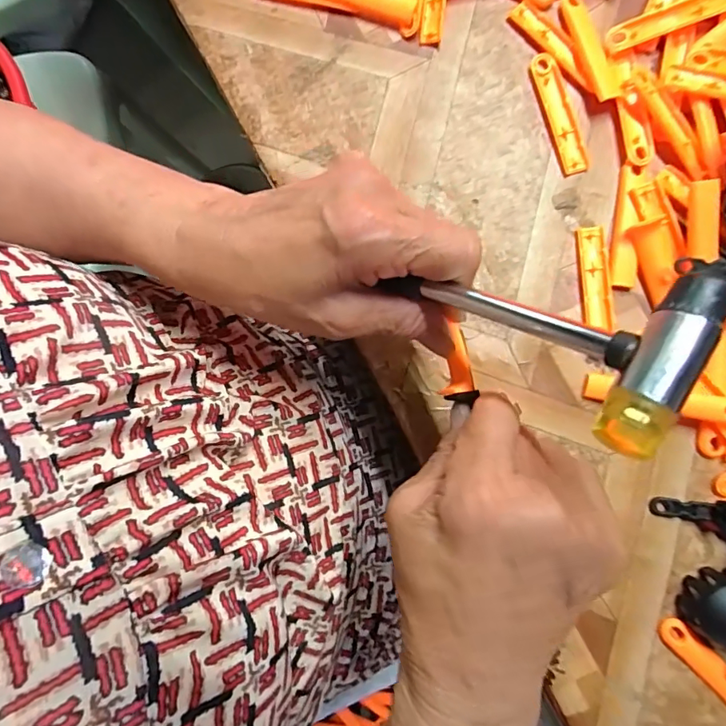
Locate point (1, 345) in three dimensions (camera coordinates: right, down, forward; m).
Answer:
(-0.133, -0.006, 0.167)

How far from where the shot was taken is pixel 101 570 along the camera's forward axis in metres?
0.157

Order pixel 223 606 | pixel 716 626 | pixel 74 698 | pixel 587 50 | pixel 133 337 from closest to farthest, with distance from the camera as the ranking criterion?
pixel 74 698 < pixel 223 606 < pixel 133 337 < pixel 716 626 < pixel 587 50

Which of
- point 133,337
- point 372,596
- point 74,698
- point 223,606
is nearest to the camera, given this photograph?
point 74,698

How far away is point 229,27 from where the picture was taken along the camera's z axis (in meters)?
0.310

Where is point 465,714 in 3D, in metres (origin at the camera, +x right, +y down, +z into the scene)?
(0.039, 0.133, 0.186)

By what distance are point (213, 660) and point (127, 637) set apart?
3.8cm

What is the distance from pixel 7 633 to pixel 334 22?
356mm

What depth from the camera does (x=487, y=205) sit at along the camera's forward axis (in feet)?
0.947

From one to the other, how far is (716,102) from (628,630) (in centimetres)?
29.7

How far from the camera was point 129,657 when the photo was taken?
0.152 metres

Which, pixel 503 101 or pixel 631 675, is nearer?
pixel 631 675

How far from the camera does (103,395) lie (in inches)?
7.29

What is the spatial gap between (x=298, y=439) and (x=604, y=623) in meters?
0.195

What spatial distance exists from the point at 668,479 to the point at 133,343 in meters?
0.291

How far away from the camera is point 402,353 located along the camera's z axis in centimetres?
28.4

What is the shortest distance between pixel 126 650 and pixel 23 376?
10.1 centimetres

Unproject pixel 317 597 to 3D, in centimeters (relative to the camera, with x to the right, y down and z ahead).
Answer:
(-2.5, 12.4, 25.3)

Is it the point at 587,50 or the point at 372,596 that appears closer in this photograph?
the point at 587,50

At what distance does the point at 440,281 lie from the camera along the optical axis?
0.198 metres

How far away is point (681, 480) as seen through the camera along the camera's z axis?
0.270 m

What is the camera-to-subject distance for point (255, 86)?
30.6 centimetres
